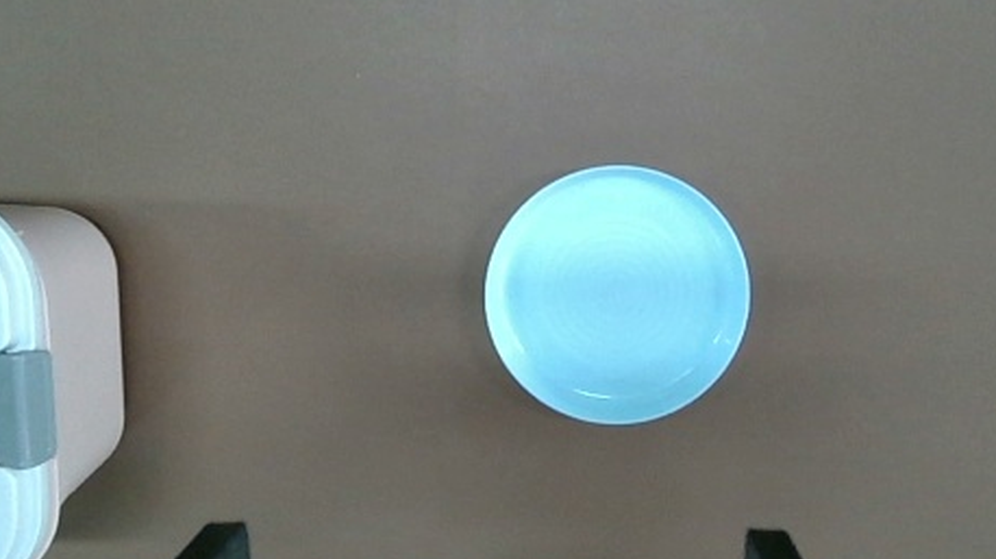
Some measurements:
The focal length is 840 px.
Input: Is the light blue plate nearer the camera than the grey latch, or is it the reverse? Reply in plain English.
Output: Between the light blue plate and the grey latch, the one that comes first in depth is the grey latch.
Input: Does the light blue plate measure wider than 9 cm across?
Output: Yes
